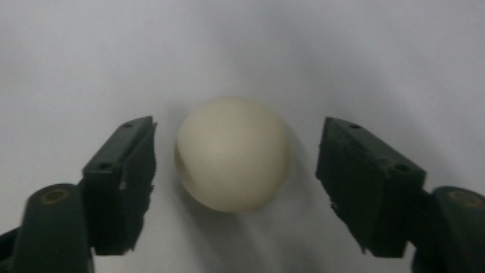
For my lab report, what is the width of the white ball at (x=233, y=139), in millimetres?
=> Roughly 37 millimetres.
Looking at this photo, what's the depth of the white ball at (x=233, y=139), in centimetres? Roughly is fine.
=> It's 9 centimetres away.
